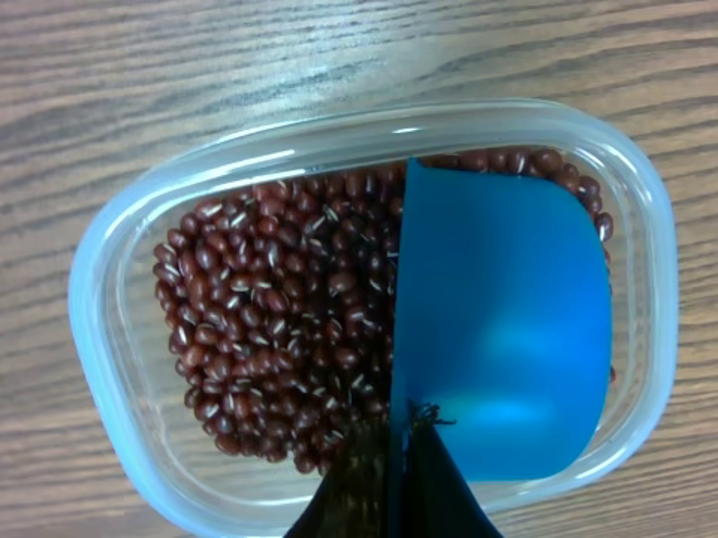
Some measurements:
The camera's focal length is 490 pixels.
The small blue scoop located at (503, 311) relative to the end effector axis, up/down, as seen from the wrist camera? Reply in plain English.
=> Shift 2.0 cm up to line up.
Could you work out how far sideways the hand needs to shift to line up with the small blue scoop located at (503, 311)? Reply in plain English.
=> Roughly 2.0 cm to the right for the small blue scoop located at (503, 311).
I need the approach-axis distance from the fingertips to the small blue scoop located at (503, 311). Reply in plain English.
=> Looks like 1.7 cm.
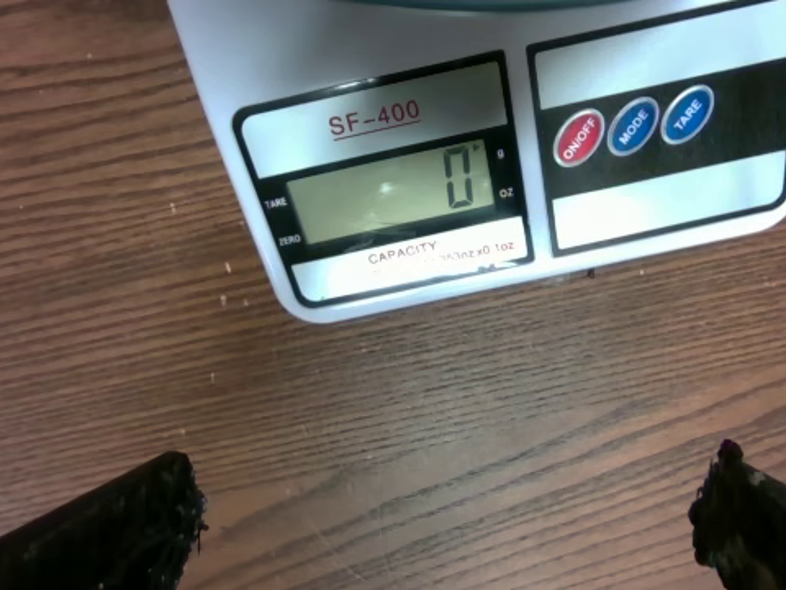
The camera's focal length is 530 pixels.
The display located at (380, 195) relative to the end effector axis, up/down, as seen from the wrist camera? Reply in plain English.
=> Shift 3.4 cm up to line up.
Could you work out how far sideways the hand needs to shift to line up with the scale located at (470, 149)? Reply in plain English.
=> Roughly 0.3 cm to the right for the scale located at (470, 149).
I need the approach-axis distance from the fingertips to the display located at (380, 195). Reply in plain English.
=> Looks like 6.7 cm.
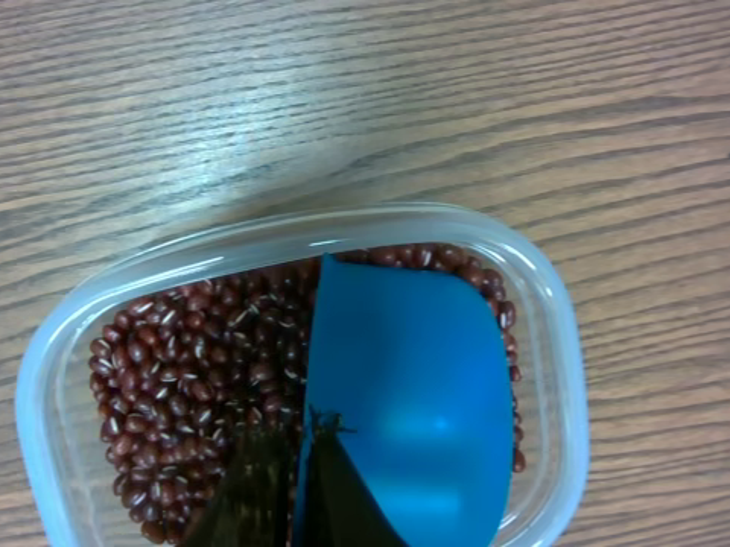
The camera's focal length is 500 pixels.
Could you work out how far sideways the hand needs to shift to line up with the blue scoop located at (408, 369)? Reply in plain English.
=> Roughly 2.5 cm to the right for the blue scoop located at (408, 369).
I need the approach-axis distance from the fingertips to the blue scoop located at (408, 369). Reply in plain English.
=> Looks like 2.7 cm.
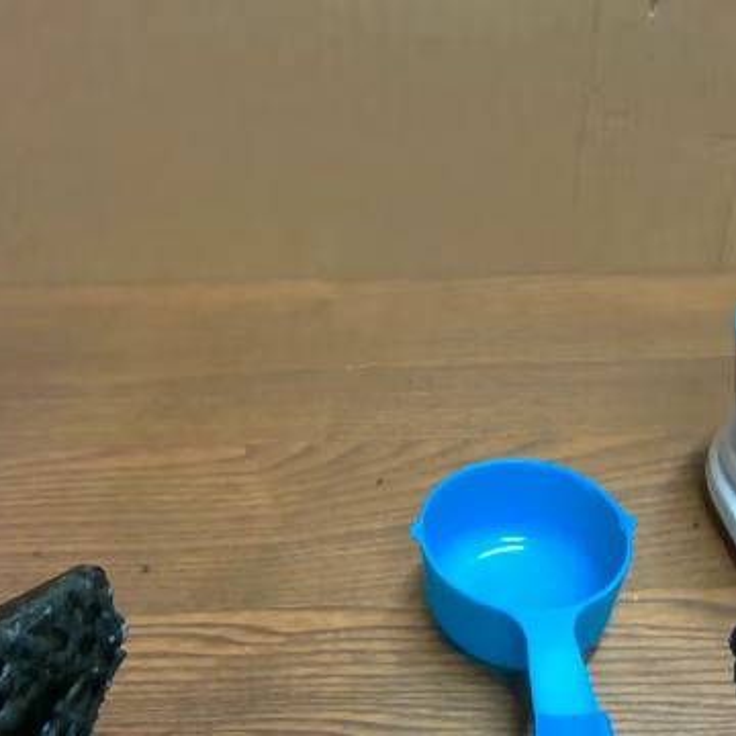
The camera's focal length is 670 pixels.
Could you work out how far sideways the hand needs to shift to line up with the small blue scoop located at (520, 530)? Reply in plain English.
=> Roughly 3.7 cm to the right for the small blue scoop located at (520, 530).
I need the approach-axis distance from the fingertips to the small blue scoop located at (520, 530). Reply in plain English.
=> Looks like 17.8 cm.
